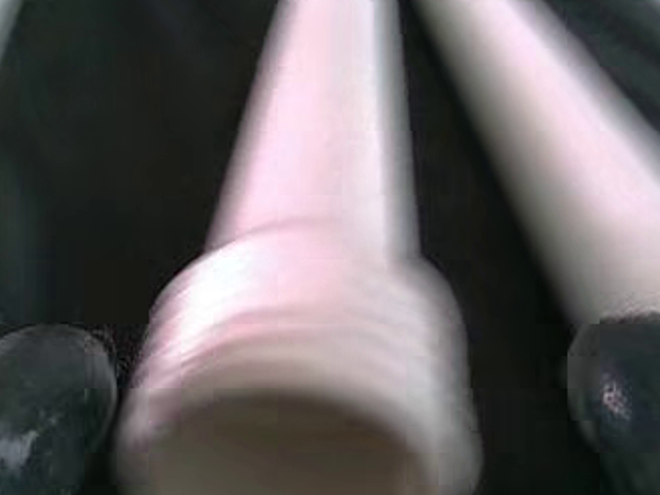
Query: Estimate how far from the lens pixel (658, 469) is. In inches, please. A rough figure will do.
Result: 3 in.
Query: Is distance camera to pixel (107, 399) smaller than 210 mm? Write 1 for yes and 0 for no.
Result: 1
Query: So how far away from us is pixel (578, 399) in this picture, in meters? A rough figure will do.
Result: 0.10 m.
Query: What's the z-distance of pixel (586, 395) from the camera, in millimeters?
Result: 97 mm.
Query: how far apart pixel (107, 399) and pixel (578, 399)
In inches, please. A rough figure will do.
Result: 2 in.
